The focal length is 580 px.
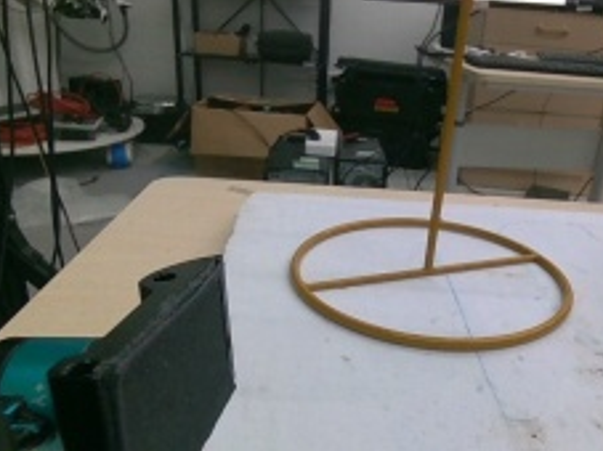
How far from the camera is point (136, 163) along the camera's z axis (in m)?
2.835

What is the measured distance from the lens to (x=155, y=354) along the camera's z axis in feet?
0.248

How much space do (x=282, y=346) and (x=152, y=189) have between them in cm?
29.1

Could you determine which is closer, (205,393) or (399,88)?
(205,393)

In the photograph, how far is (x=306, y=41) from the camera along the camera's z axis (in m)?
3.032

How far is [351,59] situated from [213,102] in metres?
0.687

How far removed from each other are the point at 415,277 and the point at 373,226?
7.9 centimetres

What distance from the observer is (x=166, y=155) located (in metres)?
2.981

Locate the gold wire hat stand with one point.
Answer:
(436, 274)

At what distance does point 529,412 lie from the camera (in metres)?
0.218

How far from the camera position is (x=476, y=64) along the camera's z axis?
1.520m

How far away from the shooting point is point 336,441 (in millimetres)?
205

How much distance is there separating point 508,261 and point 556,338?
8.6 centimetres

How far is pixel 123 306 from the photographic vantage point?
32.5 cm

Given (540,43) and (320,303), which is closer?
(320,303)

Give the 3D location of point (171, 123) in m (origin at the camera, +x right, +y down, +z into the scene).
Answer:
(-0.645, -0.516, 3.122)

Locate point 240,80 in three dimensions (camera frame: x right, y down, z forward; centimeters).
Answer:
(-31.3, -77.8, 326.6)

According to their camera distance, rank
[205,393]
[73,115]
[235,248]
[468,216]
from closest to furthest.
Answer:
[205,393]
[235,248]
[468,216]
[73,115]
